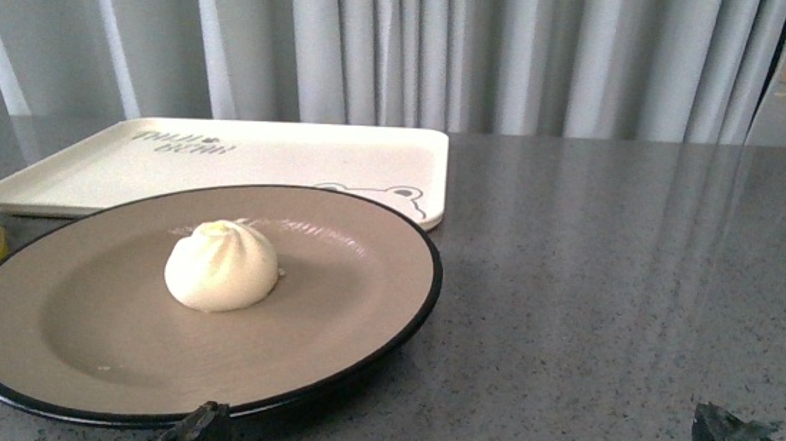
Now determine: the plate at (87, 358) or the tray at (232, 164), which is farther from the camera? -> My answer is the tray.
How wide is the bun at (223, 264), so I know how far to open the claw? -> I'd say 58 mm.
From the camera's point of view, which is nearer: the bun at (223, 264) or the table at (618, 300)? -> The bun is nearer the lens.
